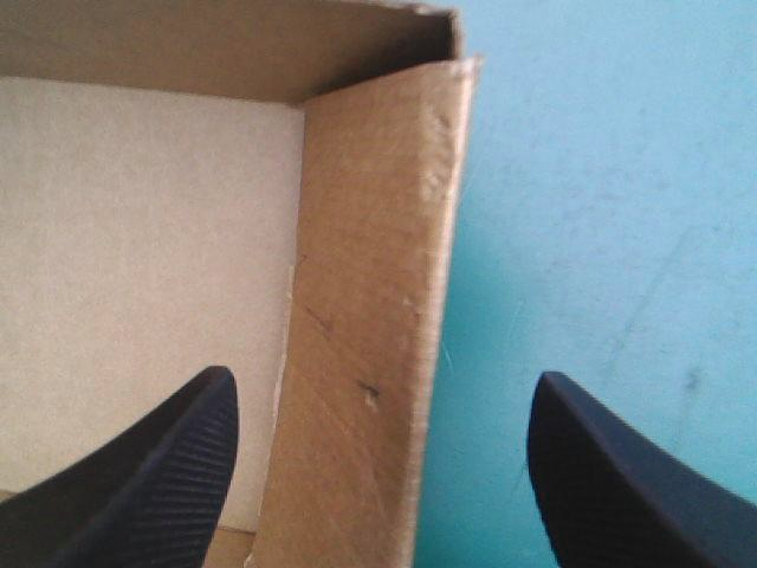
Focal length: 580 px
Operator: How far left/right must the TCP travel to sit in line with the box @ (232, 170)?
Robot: 2.3 inches to the left, more or less.
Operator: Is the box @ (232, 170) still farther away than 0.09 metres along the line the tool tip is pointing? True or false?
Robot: true
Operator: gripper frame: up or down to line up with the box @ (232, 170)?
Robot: Move up.
